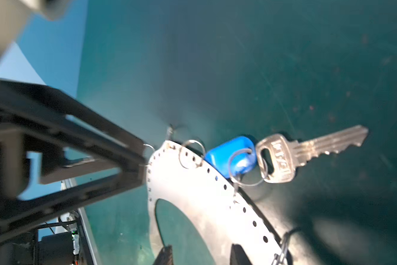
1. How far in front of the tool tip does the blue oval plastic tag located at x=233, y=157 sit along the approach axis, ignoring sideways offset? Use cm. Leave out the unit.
5.2
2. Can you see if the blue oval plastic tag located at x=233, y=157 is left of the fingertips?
no
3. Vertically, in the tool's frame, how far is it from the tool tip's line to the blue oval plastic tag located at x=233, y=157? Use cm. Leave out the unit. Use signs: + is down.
-1.8
